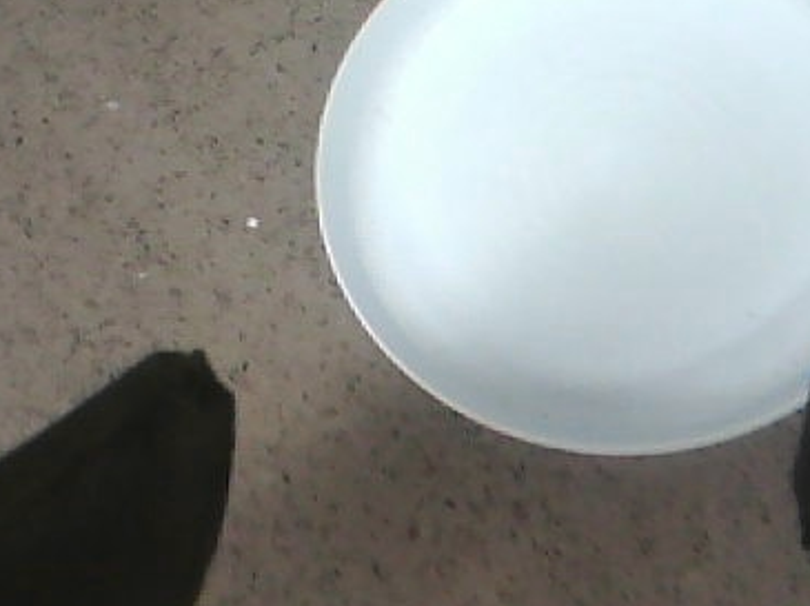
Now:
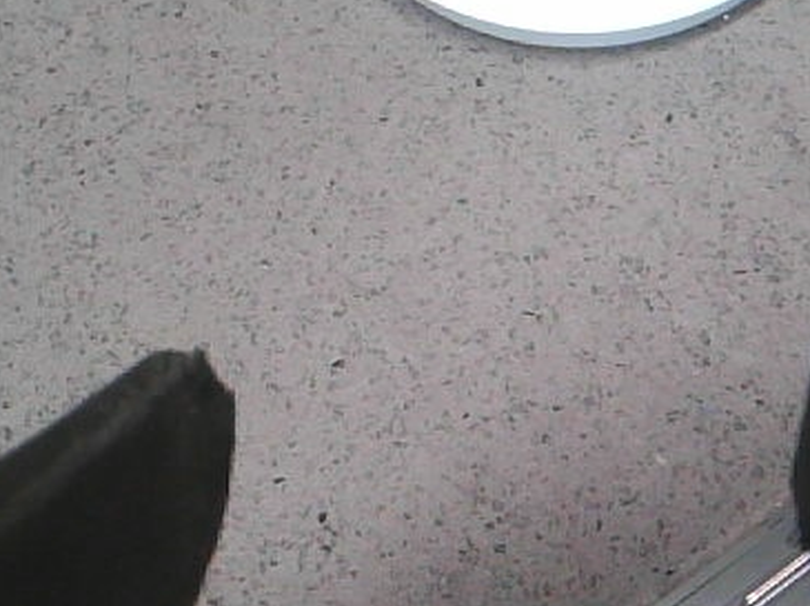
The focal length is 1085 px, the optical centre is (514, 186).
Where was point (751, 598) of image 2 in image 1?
out of view
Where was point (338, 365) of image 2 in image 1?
out of view
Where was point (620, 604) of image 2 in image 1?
out of view
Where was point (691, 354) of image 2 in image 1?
out of view
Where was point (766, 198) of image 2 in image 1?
out of view
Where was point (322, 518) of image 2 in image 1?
out of view
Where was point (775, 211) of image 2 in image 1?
out of view
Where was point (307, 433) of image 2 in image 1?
out of view
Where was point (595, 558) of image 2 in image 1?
out of view
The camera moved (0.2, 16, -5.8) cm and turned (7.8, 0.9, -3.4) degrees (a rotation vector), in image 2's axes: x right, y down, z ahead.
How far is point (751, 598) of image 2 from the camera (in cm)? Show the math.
In image 1: out of view, so can't triangulate
Estimated depth ≈ 26.9 cm
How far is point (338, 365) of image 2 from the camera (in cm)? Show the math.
In image 1: out of view, so can't triangulate
Estimated depth ≈ 30.5 cm
